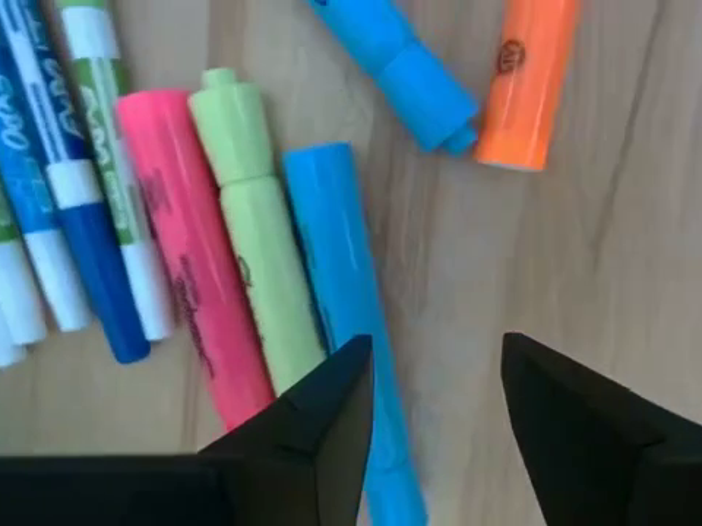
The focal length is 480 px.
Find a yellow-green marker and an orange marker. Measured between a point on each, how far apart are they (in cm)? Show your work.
Yellow-green marker: at (256, 235), depth ≈ 12.7 cm
Orange marker: at (530, 79), depth ≈ 11.7 cm
Difference in the image plane ≈ 8.0 cm
Depth difference = 12.7 − 11.7 = 1.0 cm
Straight-line distance = √(difference in the image plane² + depth difference²) = √(8.0² + 1.0²) = 8.1 cm
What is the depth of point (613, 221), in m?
0.141
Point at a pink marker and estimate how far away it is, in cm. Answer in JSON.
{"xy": [187, 249], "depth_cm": 12.8}
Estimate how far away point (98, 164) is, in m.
0.129
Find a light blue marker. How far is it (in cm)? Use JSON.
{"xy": [348, 294], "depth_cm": 12.9}
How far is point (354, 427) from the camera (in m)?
0.081
